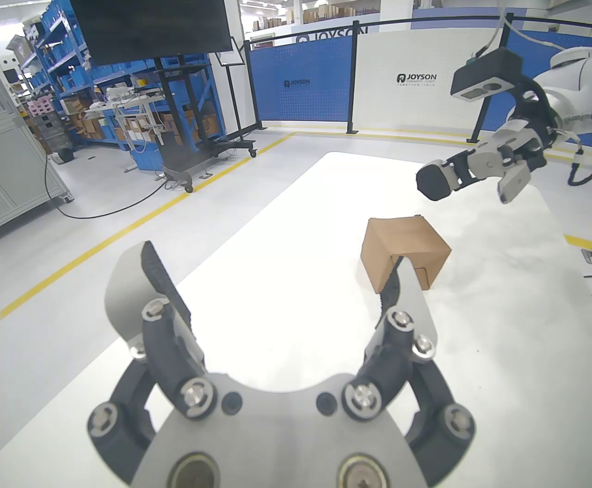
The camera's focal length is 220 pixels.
From this vantage point, how far off is the carton at 404,245? No need to be exact. Reply in plain English.
Maybe 281 millimetres.

So how far away from us is point 266,277 in this picture? No need to be exact. Reply in plain English.
Roughly 365 millimetres from the viewpoint.

what depth is point 121,359 at
No need to be exact. Reply in plain English.
Estimated at 272 millimetres.

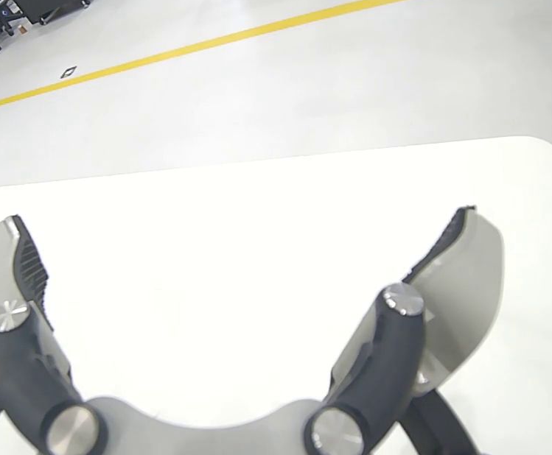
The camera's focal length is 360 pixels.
From this vantage point, how far off is point 223,7? No need to be exact. Reply in plain English.
Maybe 1926 millimetres.

So how far away from us is point 304,183 in this picture? No need to be exact. Reply in plain English.
Roughly 398 millimetres from the viewpoint.

what depth is point 251,134 at
No need to be exact. Reply in plain English.
Estimated at 1327 millimetres.

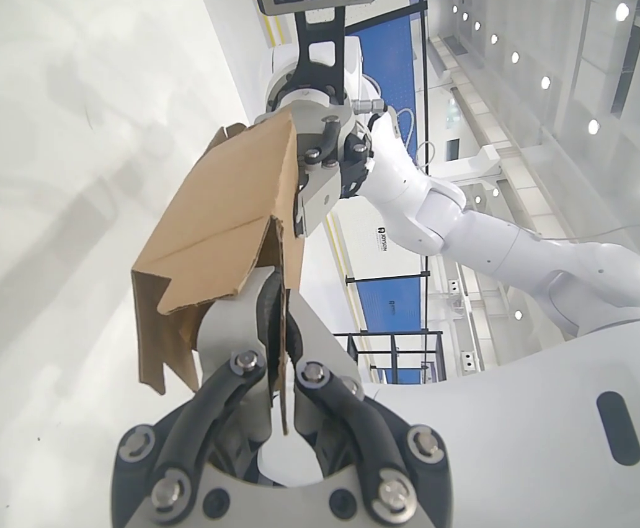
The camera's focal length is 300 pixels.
From this vantage point, how far off is point 72,17? No need to be exact. Reply in plain English.
Maybe 239 millimetres.

So how far away from us is the thin cardboard panel at 227,221 in this picture? No need to be exact. Reply in plain English.
Roughly 123 millimetres from the viewpoint.

what depth is point 498,18 at
No need to be exact. Reply in plain English.
Estimated at 5243 millimetres.

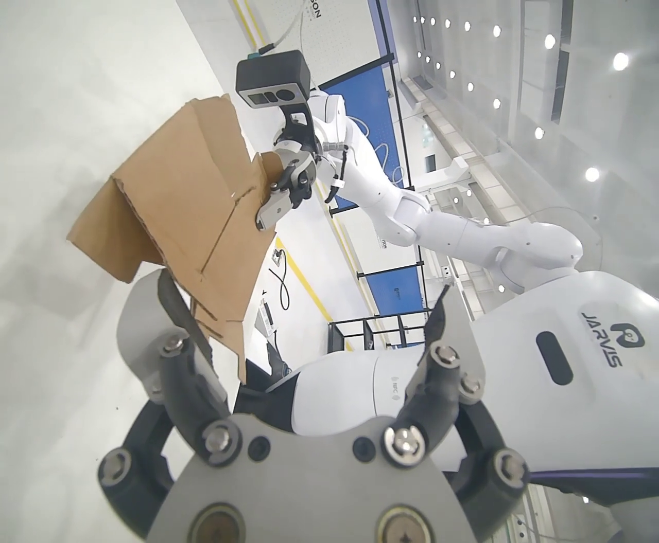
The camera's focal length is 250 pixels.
From this vantage point, how far off is the carton at 190,196? No need to be exact. Reply in plain English.
Maybe 162 millimetres.

So how far away from us is point 570,323 in this picture? No need to be exact. Reply in plain English.
Roughly 284 millimetres from the viewpoint.

what depth is point 217,403 at
No need to be exact. Reply in plain English.
Estimated at 68 millimetres.

